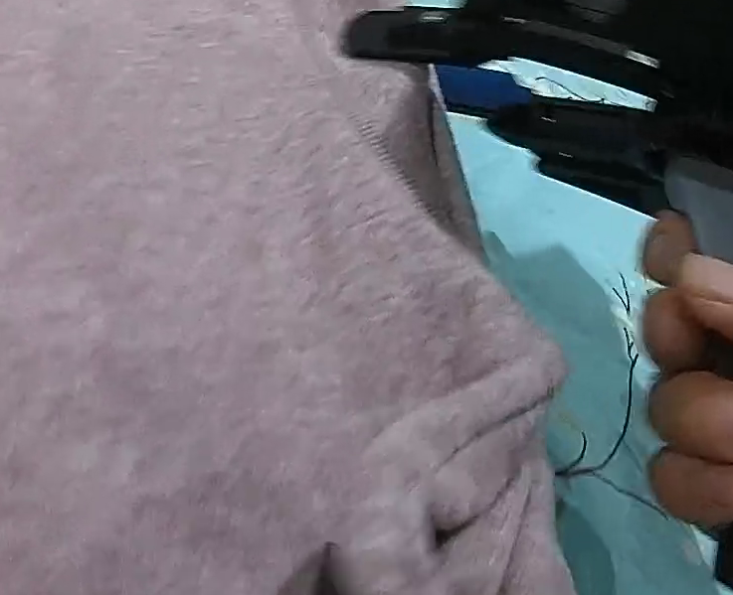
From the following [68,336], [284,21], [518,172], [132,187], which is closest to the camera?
[68,336]

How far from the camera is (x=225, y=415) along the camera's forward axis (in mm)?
121

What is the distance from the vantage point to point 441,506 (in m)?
0.11

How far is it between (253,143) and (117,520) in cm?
10.7

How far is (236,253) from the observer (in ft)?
0.47

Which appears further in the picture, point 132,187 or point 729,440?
point 132,187

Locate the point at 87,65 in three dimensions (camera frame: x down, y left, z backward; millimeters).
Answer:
(-71, 82, -160)

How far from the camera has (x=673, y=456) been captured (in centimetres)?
11.9

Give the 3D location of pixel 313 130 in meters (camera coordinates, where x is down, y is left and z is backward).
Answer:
(-0.049, 0.016, -0.176)

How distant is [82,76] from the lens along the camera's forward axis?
15.6 cm

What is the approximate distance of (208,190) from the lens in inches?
5.96

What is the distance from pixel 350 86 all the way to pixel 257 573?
0.483 ft

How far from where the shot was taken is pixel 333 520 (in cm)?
11.5

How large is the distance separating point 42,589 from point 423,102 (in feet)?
0.56

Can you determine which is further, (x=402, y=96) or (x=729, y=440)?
(x=402, y=96)

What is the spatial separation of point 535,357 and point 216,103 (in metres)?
0.11

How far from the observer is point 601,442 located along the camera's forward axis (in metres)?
0.18

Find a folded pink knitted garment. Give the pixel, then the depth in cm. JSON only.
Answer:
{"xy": [53, 296], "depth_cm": 11.8}
